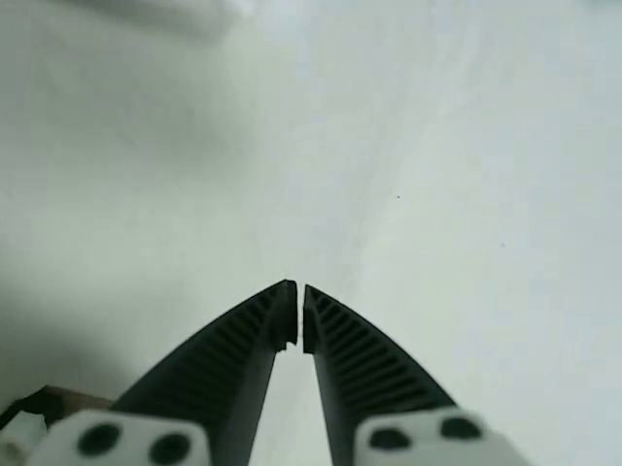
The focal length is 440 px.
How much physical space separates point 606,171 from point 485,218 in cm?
5.7

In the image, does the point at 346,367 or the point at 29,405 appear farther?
the point at 29,405

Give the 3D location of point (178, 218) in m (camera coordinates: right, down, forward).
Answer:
(-0.050, -0.003, 0.175)

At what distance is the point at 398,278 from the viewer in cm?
19.3

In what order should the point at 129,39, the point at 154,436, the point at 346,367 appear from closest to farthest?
the point at 154,436 < the point at 346,367 < the point at 129,39

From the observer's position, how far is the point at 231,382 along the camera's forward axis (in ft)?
0.297

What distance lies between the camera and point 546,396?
8.68 inches

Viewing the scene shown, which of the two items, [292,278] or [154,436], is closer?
[154,436]

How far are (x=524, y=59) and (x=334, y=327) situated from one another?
0.137 metres

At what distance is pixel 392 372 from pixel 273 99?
0.112 m

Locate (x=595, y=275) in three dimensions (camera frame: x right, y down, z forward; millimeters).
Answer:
(134, 22, 206)

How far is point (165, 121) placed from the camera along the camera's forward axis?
165 mm

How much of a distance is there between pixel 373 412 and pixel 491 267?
135 millimetres

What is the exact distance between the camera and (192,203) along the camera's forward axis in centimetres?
17.4

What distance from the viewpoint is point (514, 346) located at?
21.0 cm

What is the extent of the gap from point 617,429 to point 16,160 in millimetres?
310

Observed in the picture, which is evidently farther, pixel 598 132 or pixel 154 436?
pixel 598 132

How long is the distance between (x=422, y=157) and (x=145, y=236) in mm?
116

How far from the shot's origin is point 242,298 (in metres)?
0.187

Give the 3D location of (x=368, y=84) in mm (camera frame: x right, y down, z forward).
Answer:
(24, -55, 170)

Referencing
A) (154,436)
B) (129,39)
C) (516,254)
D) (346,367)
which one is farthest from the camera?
(516,254)

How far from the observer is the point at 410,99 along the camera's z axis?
0.568ft

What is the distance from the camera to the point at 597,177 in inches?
7.57
